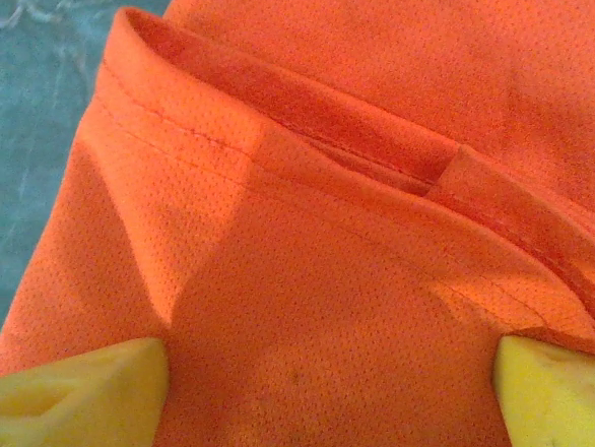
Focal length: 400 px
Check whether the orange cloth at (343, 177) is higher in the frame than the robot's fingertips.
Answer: yes
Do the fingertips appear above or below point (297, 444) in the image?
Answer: above
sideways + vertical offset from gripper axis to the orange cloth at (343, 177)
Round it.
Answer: 0 centimeters right, 4 centimeters up
